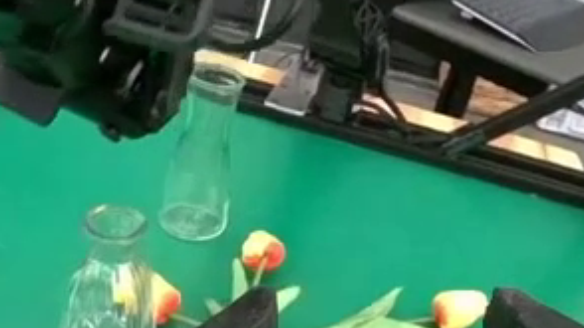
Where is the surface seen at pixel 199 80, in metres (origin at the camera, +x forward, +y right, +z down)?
(0.503, -0.070, -0.063)

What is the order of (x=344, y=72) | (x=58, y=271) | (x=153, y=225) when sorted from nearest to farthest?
(x=58, y=271) < (x=153, y=225) < (x=344, y=72)

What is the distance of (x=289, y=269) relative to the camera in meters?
0.550

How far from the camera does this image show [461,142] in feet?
2.555

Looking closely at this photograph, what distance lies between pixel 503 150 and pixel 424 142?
11.6cm

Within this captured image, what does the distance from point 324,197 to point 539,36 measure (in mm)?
664

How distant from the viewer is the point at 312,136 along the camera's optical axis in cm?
78.2

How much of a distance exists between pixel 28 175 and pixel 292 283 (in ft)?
0.857

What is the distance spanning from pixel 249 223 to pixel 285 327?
0.136 m

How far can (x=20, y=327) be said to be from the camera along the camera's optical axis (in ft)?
1.430

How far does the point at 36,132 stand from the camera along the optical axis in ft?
2.167

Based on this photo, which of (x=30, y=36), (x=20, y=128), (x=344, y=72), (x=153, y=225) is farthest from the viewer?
(x=344, y=72)

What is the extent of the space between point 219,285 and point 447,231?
0.865 ft

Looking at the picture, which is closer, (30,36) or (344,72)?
(30,36)

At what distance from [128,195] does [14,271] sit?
0.138 meters

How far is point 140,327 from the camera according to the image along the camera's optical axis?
1.341ft

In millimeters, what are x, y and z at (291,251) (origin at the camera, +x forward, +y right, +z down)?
(574, -1, 79)

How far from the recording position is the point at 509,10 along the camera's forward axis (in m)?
1.175

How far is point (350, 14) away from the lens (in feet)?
2.154

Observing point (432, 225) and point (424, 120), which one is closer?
point (432, 225)

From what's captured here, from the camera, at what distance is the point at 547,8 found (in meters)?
1.245

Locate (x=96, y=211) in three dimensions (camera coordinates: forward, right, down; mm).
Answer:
(383, -115, 29)

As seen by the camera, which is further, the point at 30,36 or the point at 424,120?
the point at 424,120
